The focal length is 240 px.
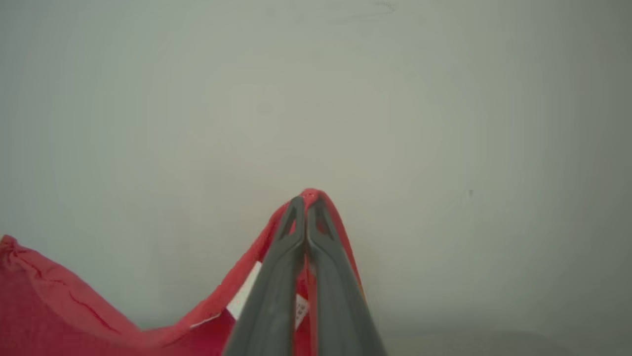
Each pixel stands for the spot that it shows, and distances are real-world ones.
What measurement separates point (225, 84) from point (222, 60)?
36 mm

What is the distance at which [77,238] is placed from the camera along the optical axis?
57.1 cm

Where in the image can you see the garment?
(49, 297)

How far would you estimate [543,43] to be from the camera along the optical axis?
12.29 inches

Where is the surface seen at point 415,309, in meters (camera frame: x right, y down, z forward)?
(0.211, 0.242, 0.513)

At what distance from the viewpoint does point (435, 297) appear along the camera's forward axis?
49.6 cm

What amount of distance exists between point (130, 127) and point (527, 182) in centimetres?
73.0

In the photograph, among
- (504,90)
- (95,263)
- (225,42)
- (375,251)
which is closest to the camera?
(504,90)

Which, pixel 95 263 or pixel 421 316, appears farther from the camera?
pixel 95 263

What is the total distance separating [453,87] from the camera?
0.355 meters

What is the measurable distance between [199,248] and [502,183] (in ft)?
1.982

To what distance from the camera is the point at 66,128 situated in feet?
1.520

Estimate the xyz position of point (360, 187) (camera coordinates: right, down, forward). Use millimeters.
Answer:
(79, -16, 443)

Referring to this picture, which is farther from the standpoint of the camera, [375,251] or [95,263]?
[95,263]

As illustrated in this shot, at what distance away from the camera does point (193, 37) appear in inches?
15.03

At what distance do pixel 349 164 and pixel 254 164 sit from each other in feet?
0.583

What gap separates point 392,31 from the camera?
1.123ft

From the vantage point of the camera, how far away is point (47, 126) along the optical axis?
0.469m
